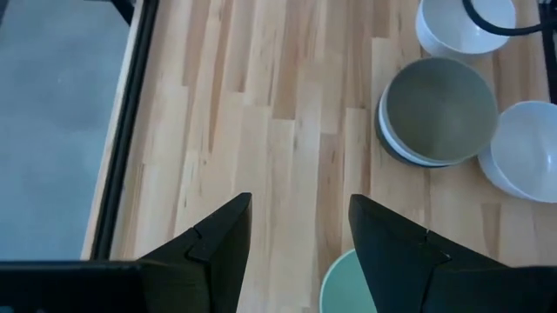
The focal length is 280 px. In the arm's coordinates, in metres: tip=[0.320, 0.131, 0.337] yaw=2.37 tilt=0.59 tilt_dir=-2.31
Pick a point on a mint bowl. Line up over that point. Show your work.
Mint bowl: pixel (349, 285)
Spot straight below the gripper: (292, 223)
Gap right in the image ~ 0.079 m
Gap up in the image ~ -0.087 m
Image right, in the arm's axes = (cos(yaw), sin(yaw)) = (cos(2.37), sin(2.37)) = (-0.717, 0.697)
Image up, in the arm's axes = (-sin(yaw), cos(yaw)) = (-0.697, -0.717)
Move = gap right * image right + gap up * image up = 0.079 * (-0.717, 0.697) + (-0.087) * (-0.697, -0.717) = (0.004, 0.117) m
Goal = tip + move = (0.320, 0.131) + (0.004, 0.117) = (0.324, 0.248) m
Length of the move = sqrt(0.004**2 + 0.117**2) = 0.117 m
Lined up already (within 0.02 m)? 0.117 >= 0.02, so no
